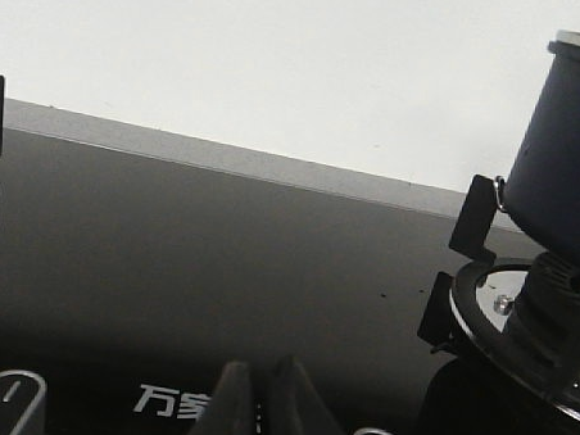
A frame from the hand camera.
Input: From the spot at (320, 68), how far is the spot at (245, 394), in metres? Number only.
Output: 0.481
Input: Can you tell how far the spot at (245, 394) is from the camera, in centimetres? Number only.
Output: 9.7
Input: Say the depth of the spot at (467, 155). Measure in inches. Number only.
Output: 23.2
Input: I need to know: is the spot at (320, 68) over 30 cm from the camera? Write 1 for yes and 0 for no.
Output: 1
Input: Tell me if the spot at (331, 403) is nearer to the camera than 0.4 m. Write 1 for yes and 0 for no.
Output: 1
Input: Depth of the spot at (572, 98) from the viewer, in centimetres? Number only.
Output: 27.3
